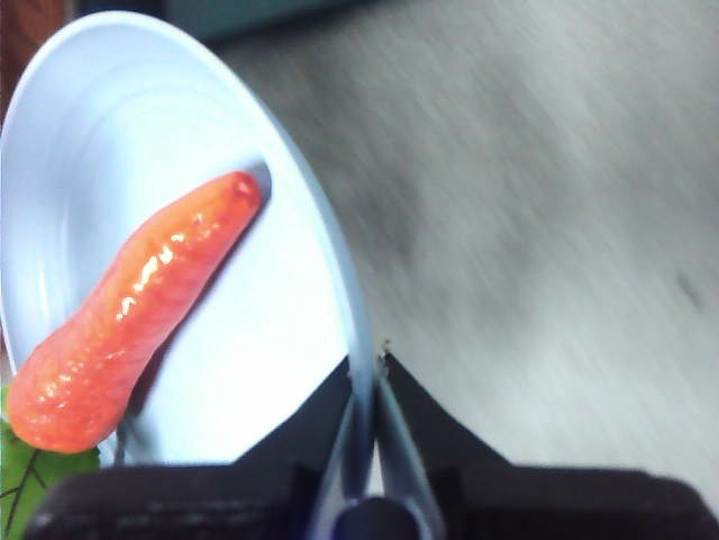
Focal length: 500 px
Measured from the camera, the surface at (436, 437) is 8.8 centimetres away.
The surface at (118, 19) sits 14.7 centimetres from the camera.
The surface at (610, 455) sits 18.1 centimetres from the camera.
In camera coordinates, the surface at (260, 331) has a depth of 16.6 centimetres.
